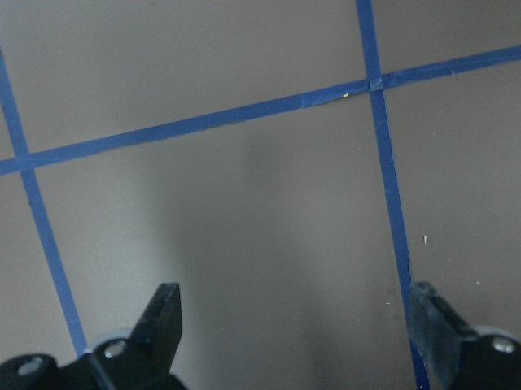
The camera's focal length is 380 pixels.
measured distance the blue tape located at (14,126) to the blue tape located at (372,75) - 245 millimetres
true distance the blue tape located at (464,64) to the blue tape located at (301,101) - 113 millimetres
